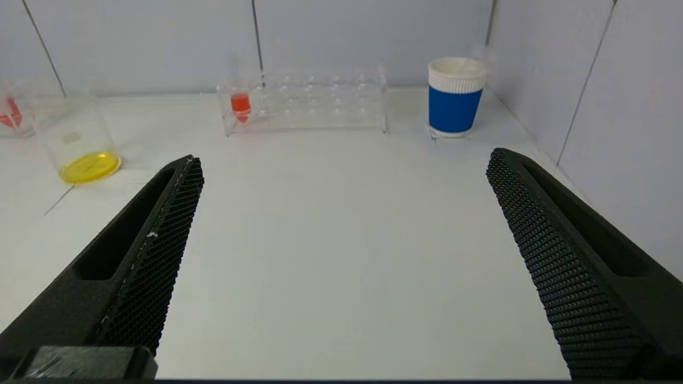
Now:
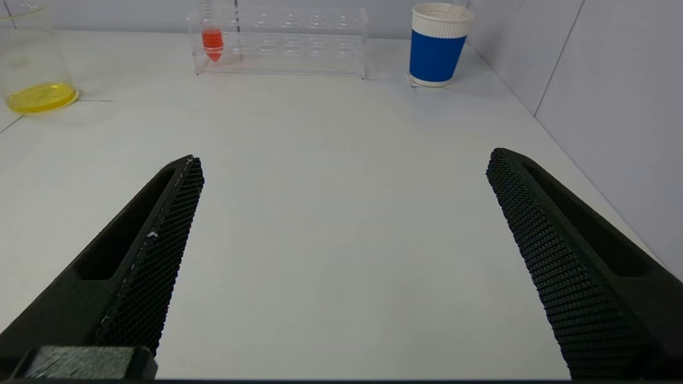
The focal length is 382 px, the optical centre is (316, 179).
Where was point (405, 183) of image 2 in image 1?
[429, 242]
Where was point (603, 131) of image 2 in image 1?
[627, 183]
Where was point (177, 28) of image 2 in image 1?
[209, 91]
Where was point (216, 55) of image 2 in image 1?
[244, 118]
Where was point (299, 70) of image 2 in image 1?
[322, 128]
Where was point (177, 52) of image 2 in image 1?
[209, 115]
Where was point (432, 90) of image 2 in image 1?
[452, 141]
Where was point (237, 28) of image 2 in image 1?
[263, 92]
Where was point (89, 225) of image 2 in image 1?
hidden
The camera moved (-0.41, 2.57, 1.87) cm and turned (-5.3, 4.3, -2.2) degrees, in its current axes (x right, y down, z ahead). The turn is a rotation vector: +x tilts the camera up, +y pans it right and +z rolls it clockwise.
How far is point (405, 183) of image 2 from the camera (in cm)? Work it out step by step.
In image 1: (429, 242)
Lens distortion: small
Without the rotation = (429, 242) rotated by (5.3, -4.3, 2.2) degrees = (396, 209)
Parallax in y = 209 - 183 = 26 px
Pixels from centre = 209 - 179 = 30 px
Depth = (focal length · move down - pixels from centre · move ahead) / parallax = (382 · 2.57 - 30 · 1.87) / 26 = (981.74 - 56.1) / 26 = 925.64 / 26 = 35.6 cm
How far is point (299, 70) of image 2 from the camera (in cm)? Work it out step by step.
In image 1: (322, 128)
Lens distortion: small
Without the rotation = (322, 128) rotated by (5.3, -4.3, 2.2) degrees = (296, 91)
Parallax in y = 91 - 70 = 21 px
Pixels from centre = 91 - 179 = -88 px
Depth = (focal length · move down - pixels from centre · move ahead) / parallax = (382 · 2.57 - (-88) · 1.87) / 21 = (981.74 - (-164.56)) / 21 = 1146.3 / 21 = 54.6 cm
